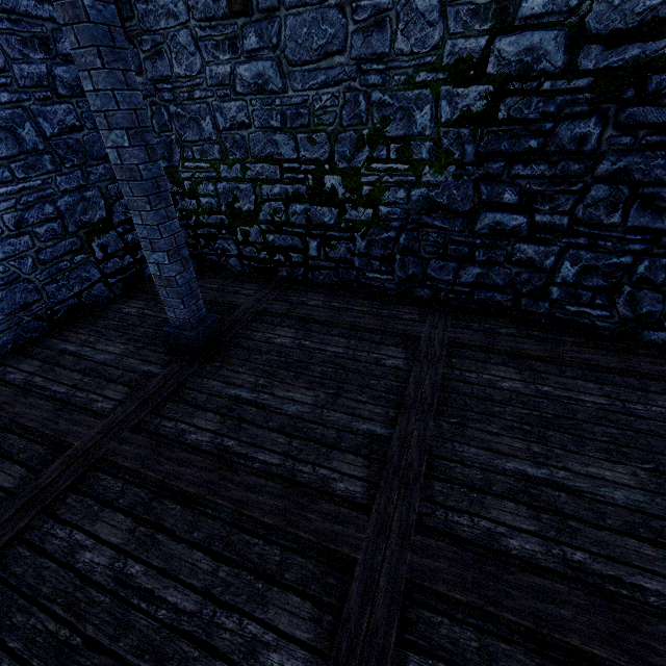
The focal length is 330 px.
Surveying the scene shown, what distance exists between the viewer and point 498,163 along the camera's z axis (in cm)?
436

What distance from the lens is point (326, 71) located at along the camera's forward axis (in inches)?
178

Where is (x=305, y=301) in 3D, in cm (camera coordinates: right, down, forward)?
(-48, -55, 580)

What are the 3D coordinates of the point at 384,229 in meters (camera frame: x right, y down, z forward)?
(0.83, -1.67, 5.38)

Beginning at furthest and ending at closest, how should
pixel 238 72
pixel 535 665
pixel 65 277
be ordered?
pixel 65 277, pixel 238 72, pixel 535 665

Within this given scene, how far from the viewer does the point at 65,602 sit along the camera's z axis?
90.9 inches

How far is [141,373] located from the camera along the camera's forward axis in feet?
14.3

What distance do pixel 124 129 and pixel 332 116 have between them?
2806 mm

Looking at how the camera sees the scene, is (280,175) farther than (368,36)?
Yes

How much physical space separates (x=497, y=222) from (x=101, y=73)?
15.4 ft

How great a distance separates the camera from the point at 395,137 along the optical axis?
4652 mm

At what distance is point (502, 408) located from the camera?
3572 millimetres

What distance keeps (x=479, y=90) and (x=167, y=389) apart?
5259 mm

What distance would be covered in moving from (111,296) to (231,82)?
422 cm

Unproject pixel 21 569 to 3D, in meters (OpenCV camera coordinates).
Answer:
(-2.33, 1.77, 2.49)

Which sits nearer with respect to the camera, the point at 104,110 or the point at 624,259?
the point at 104,110

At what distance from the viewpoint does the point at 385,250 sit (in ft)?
18.1

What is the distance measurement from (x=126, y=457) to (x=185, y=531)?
108 centimetres

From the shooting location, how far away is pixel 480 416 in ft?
11.5

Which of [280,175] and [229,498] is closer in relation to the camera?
[229,498]

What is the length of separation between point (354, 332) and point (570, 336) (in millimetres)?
2976

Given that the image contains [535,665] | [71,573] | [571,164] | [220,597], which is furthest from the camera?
[571,164]

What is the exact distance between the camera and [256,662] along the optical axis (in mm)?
2008
